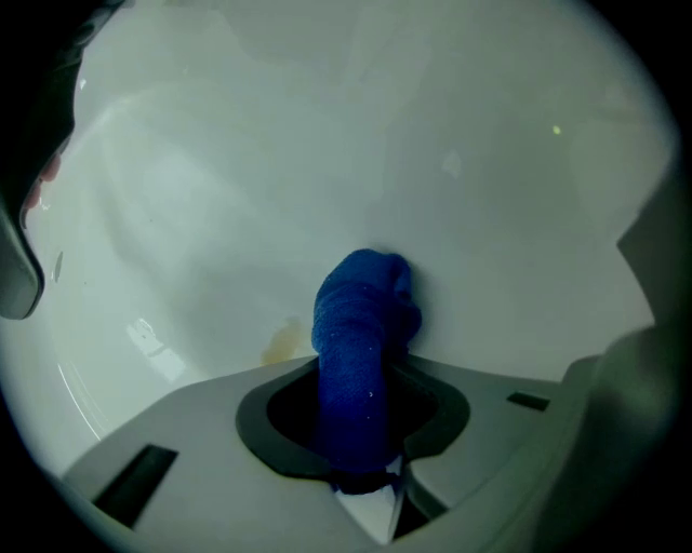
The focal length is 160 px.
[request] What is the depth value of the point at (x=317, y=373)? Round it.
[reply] 0.08 meters.
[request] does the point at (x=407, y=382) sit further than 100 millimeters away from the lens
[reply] Nope.
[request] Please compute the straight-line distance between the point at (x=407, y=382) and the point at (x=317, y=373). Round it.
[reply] 0.05 meters.
